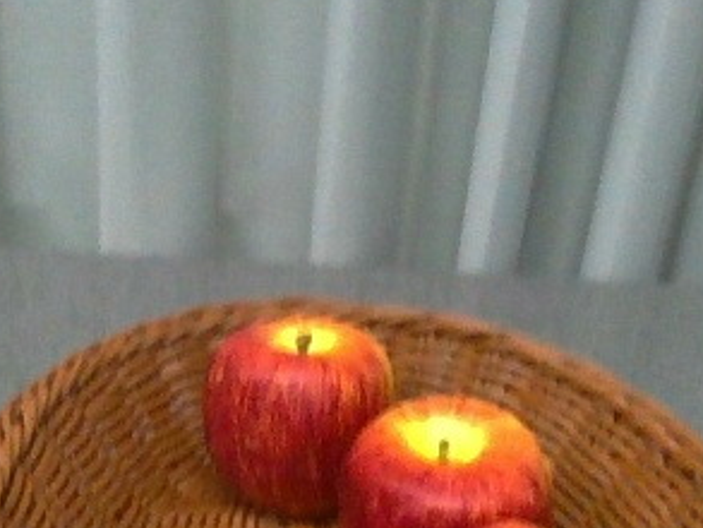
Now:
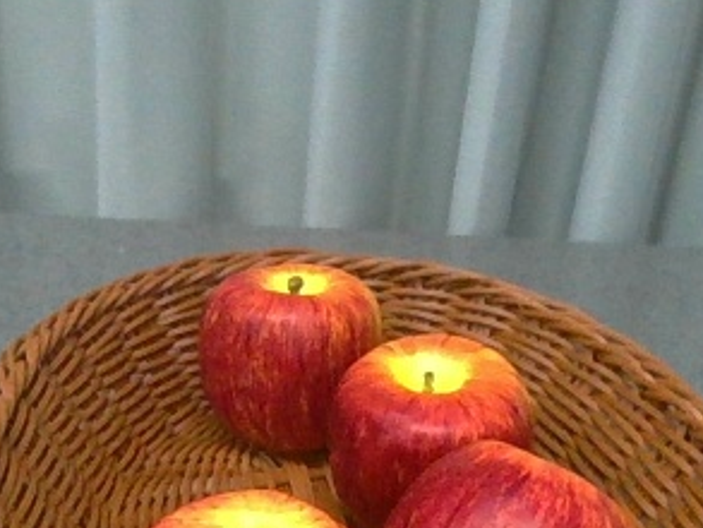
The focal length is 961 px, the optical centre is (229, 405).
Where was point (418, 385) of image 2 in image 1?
[433, 454]
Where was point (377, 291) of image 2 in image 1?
[388, 345]
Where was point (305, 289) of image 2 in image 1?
[314, 346]
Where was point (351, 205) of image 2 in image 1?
[358, 240]
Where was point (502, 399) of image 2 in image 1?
[522, 472]
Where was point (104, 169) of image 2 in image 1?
[106, 204]
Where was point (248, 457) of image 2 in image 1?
[253, 518]
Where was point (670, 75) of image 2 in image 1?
[684, 113]
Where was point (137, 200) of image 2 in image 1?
[140, 235]
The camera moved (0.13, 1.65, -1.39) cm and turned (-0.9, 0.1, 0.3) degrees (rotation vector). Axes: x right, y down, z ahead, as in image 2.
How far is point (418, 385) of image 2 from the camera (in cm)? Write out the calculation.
In image 1: (433, 454)
Lens distortion: small
Corrected for the turn = (433, 454) rotated by (0.9, -0.1, -0.3) degrees = (431, 438)
Shift in y = 438 − 385 = 53 px
Pixels from centre = 438 − 405 = 33 px
Depth = (focal length × move down − pixels from centre × move ahead) / shift = (961 × 1.65 − 33 × (-1.39)) / 53 = (1585.65 − (-45.87)) / 53 = 1631.52 / 53 = 30.8 cm
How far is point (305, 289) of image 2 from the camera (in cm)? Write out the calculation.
In image 1: (314, 346)
Lens distortion: small
Corrected for the turn = (314, 346) rotated by (0.9, -0.1, -0.3) degrees = (312, 330)
Shift in y = 330 − 289 = 41 px
Pixels from centre = 330 − 405 = -75 px
Depth = (focal length × move down − pixels from centre × move ahead) / shift = (961 × 1.65 − (-75) × (-1.39)) / 41 = (1585.65 − 104.25) / 41 = 1481.4 / 41 = 36.1 cm
